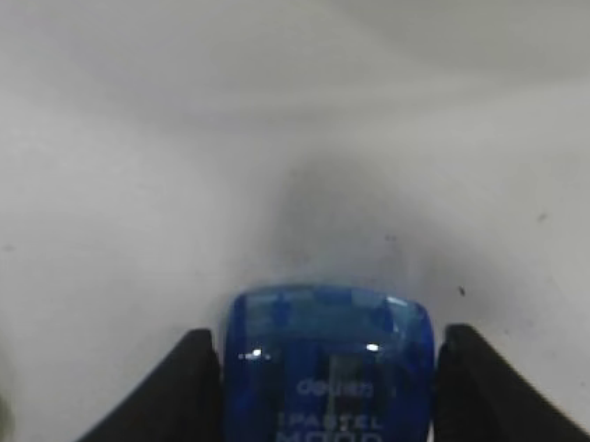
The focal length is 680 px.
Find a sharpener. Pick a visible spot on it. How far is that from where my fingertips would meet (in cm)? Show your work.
Where the fingertips would meet: at (324, 347), depth ≈ 12.1 cm
Sharpener: at (325, 403), depth ≈ 11.1 cm
Ahead = object depth - fingertip depth = 11.1 - 12.1 = -1.0 cm
Right of the fingertips ≈ 0.0 cm
Down from the fingertips ≈ 0.7 cm
Straight-line distance = √(ahead² + right² + down²) = √((-1.0)² + 0.0² + 0.7²) = 1.2 cm
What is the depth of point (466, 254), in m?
0.13
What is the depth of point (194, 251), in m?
0.12
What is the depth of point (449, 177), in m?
0.13
